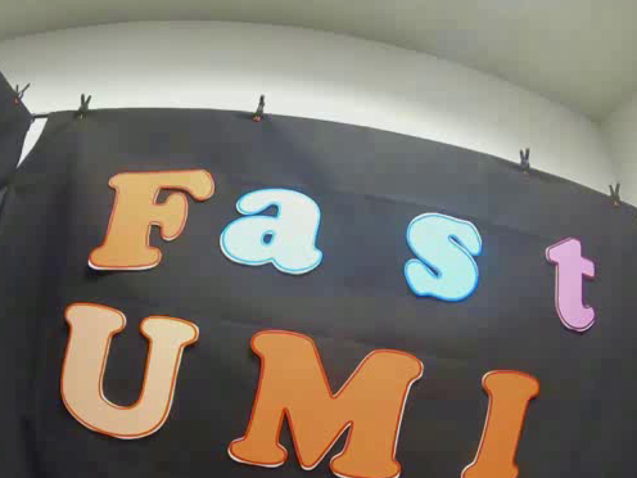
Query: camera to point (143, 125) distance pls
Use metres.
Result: 0.957 metres.
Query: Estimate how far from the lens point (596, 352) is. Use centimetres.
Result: 73.1 centimetres.
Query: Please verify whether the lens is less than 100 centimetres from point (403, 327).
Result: Yes.
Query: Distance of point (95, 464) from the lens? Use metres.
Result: 0.593 metres.
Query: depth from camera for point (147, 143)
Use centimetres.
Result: 93.0 centimetres.
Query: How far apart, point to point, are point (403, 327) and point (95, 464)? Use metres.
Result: 0.690 metres.
